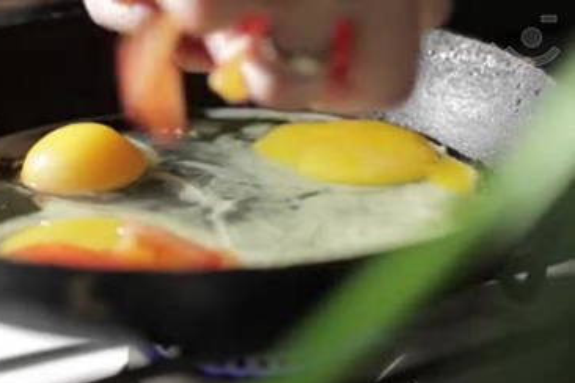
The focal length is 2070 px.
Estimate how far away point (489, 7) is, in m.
0.741
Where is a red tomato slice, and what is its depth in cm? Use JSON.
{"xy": [153, 79], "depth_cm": 65.7}
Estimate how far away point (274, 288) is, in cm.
52.1
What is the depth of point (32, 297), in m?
0.529
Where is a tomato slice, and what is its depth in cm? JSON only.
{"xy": [131, 253], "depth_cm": 59.3}
